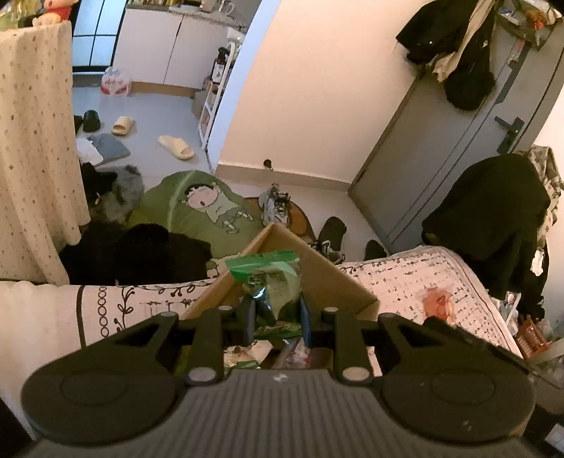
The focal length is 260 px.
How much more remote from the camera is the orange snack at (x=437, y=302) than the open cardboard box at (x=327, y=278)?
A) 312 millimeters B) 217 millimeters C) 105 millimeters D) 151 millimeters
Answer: D)
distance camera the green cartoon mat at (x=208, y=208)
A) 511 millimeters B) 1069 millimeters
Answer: B)
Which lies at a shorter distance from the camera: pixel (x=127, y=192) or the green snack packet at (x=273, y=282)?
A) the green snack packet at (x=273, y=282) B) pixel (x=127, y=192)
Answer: A)
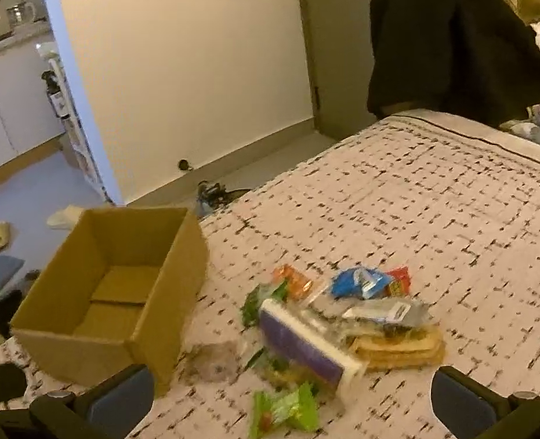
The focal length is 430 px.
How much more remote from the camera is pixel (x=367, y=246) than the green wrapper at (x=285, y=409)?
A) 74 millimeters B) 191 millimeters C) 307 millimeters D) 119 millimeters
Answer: B)
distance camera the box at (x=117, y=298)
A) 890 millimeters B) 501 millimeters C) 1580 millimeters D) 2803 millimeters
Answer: B)
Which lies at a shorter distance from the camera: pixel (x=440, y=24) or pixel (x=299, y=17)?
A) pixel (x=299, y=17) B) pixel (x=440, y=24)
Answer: B)
